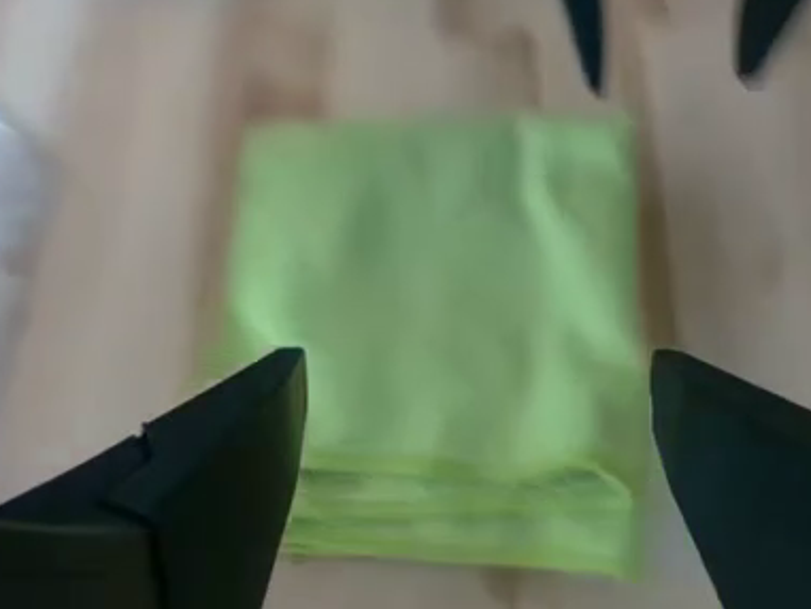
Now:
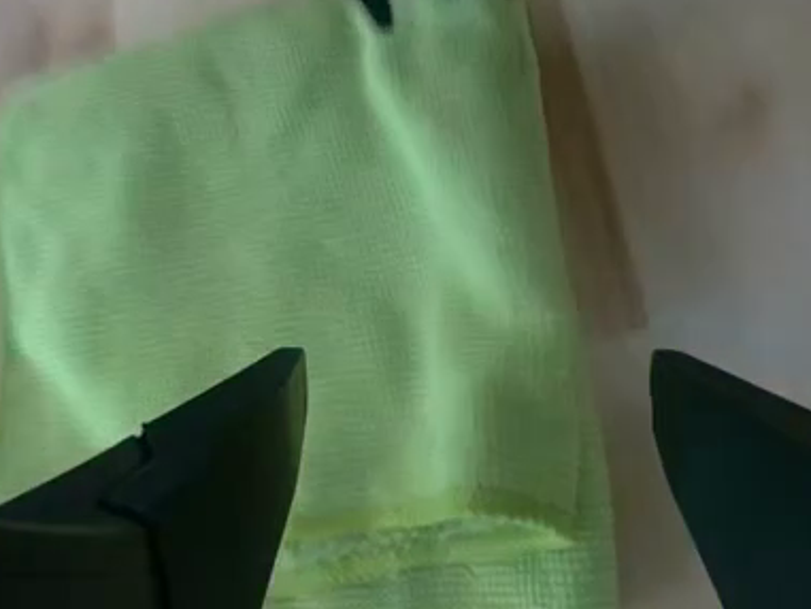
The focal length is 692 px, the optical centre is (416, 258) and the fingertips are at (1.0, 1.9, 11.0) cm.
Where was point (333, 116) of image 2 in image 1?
[501, 204]
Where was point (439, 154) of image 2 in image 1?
[572, 243]
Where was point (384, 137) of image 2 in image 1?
[533, 226]
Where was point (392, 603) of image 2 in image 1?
[493, 532]
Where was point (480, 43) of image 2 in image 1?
[610, 180]
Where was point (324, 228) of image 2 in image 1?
[483, 275]
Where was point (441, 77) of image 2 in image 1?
[582, 197]
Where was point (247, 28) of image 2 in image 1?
[444, 132]
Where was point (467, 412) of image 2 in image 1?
[572, 409]
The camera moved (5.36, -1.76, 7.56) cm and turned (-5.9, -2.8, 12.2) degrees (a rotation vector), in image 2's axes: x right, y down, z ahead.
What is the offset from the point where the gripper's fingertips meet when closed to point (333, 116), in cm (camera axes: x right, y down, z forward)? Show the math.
Same point in image 1: (501, 204)
Lens distortion: small
Corrected for the turn = (501, 204) rotated by (5.9, 2.8, -12.2) degrees = (516, 110)
Disparity in x = 516 - 333 = 183 px
Pixels from centre = 516 - 416 = 100 px
Depth = (focal length · move right - pixels from centre · move ahead) / disparity = (692 · 5.36 - 100 · 7.56) / 183 = (3709.12 - 756) / 183 = 2953.12 / 183 = 16.1 cm
Right of the camera = (x - centre x) · depth / focal length = (333 - 416) · 16.1 / 692 = -1.9 cm
Down from the camera = (y - centre y) · depth / focal length = (116 - 258) · 16.1 / 692 = -3.3 cm
From the fingertips = (right, down, depth) - fingertips = (-1.9, -3.3, 16.1) - (1.0, 1.9, 11.0) = (-2.9, -5.2, 5.1) cm
Between the fingers? no
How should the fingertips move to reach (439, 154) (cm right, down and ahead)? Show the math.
Same point in image 1: (572, 243)
Lens distortion: small
Corrected for the turn = (572, 243) rotated by (5.9, 2.8, -12.2) degrees = (595, 134)
Disparity in x = 595 - 439 = 156 px
Pixels from centre = 595 - 416 = 179 px
Depth = (focal length · move right - pixels from centre · move ahead) / disparity = (692 · 5.36 - 179 · 7.56) / 156 = (3709.12 - 1353.24) / 156 = 2355.88 / 156 = 15.1 cm
Right of the camera = (x - centre x) · depth / focal length = (439 - 416) · 15.1 / 692 = 0.5 cm
Down from the camera = (y - centre y) · depth / focal length = (154 - 258) · 15.1 / 692 = -2.3 cm
From the fingertips = (right, down, depth) - fingertips = (0.5, -2.3, 15.1) - (1.0, 1.9, 11.0) = (-0.5, -4.2, 4.1) cm
Between the fingers? no
